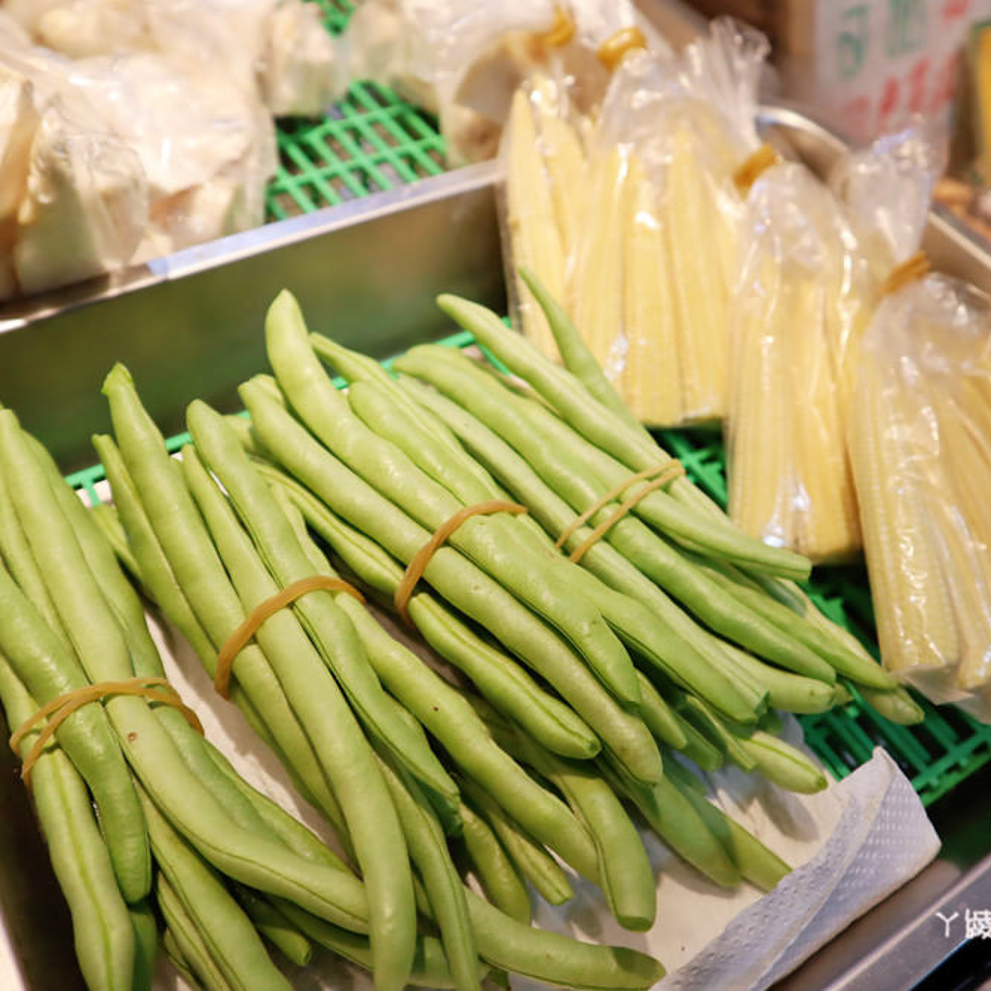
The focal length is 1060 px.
I want the one farther from the camera, the yellow rubber band at (85,699) or the clear plastic bag at (990,496).
Answer:
clear plastic bag
Actual length of the yellow rubber band at (85,699), please. Measure in cm. Digits only.
Answer:
3.8
What is the depth value of the green bean at (144,722), in cm? Digits only.
Answer:
23.1
